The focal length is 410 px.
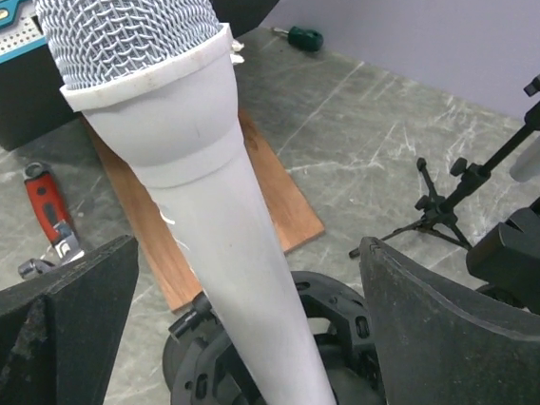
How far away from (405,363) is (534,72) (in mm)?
670

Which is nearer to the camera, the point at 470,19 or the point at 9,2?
the point at 9,2

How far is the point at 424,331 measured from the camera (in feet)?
0.297

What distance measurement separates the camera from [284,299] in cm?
15.8

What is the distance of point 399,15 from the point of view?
62.5 cm

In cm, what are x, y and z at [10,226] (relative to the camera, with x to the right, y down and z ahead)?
(-33.3, 3.1, 52.1)

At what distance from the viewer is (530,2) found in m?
0.540

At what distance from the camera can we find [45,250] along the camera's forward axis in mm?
512

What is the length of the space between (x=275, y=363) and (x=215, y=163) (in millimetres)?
92

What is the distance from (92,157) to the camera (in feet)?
1.894

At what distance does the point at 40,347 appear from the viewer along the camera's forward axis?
0.282 ft

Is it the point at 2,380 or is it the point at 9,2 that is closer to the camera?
the point at 2,380

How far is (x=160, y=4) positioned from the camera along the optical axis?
9.6cm

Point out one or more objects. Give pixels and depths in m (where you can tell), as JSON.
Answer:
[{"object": "black ring-shaped shock mount", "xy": [333, 346]}, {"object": "white microphone", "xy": [183, 128], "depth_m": 0.107}]

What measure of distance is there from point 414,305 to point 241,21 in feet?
1.944

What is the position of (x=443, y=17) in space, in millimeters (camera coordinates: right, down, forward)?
(255, -272, 601)

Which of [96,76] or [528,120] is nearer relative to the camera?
[96,76]

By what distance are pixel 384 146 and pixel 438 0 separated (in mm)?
220
